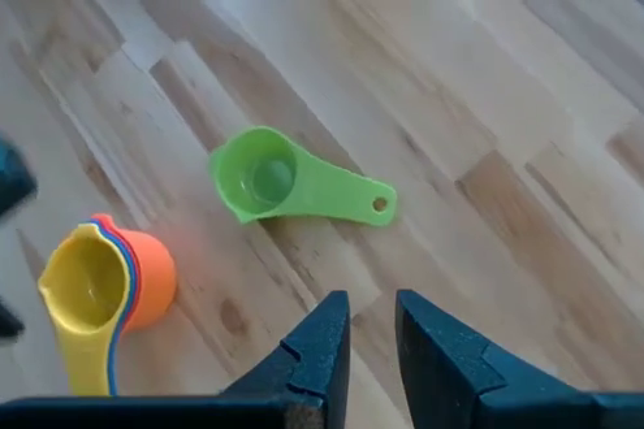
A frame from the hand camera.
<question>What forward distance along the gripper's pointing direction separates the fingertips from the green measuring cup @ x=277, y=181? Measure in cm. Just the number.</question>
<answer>23.0</answer>
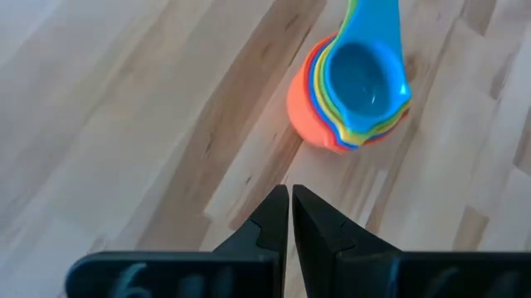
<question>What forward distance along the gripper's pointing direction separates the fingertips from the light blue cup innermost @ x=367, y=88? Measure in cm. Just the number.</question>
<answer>9.9</answer>
